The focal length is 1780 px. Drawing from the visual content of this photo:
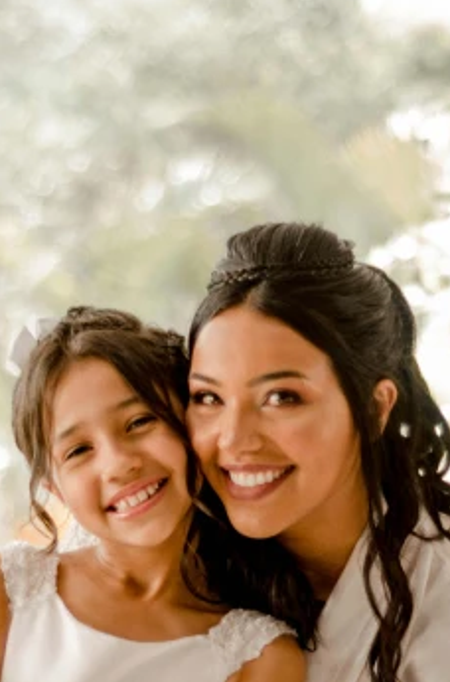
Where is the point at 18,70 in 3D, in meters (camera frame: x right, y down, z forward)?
(-1.08, -1.41, 9.44)

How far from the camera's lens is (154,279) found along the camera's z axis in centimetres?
922

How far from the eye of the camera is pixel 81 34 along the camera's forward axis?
9438 mm

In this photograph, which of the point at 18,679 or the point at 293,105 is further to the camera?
the point at 293,105

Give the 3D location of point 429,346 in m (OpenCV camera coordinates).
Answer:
(0.65, 0.02, 5.69)

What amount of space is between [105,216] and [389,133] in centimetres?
193

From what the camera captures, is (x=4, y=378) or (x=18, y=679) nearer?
(x=18, y=679)

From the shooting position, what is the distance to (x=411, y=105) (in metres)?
9.27

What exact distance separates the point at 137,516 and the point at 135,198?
25.4ft

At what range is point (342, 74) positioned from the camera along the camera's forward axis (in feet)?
30.8

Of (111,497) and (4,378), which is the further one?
(4,378)

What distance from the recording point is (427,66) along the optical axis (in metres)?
9.39

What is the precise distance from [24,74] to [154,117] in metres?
0.72

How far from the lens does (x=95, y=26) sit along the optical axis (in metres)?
9.47

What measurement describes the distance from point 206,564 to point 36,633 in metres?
0.22

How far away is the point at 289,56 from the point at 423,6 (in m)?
0.77

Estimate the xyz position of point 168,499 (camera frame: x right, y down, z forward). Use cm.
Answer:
(-6, 16, 181)

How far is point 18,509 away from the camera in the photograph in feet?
27.2

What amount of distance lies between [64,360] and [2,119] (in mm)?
7739

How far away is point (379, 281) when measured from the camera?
194 centimetres

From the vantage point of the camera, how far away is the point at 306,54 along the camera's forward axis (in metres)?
9.36
